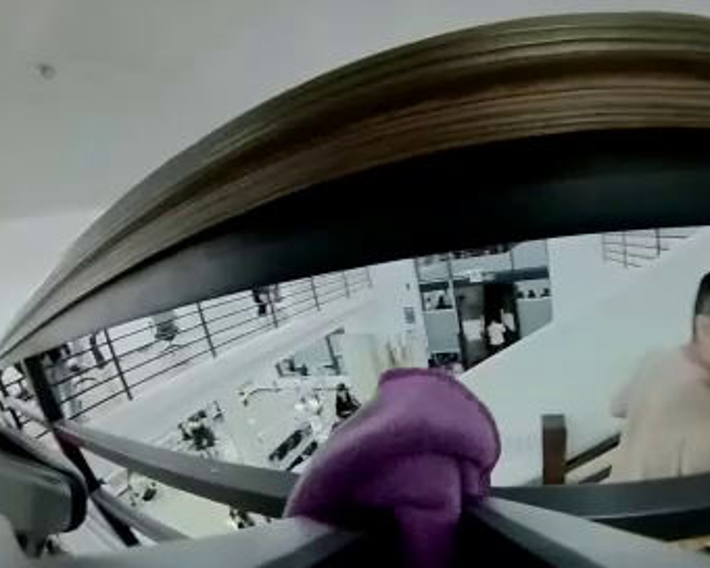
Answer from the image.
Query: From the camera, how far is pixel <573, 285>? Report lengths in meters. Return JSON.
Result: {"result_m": 5.911}
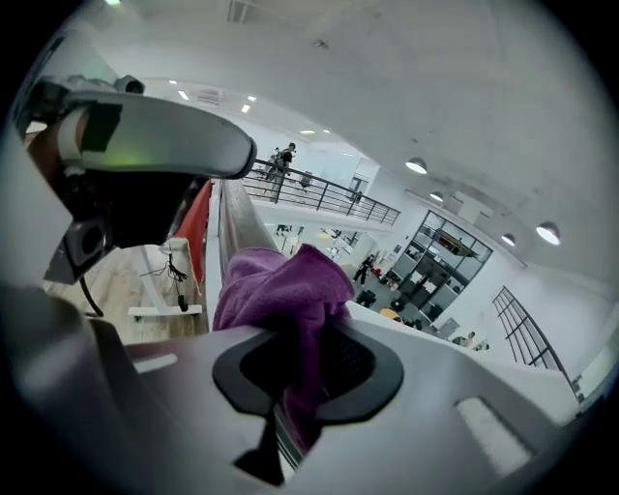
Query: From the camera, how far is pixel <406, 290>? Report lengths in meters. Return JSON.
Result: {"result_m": 6.232}
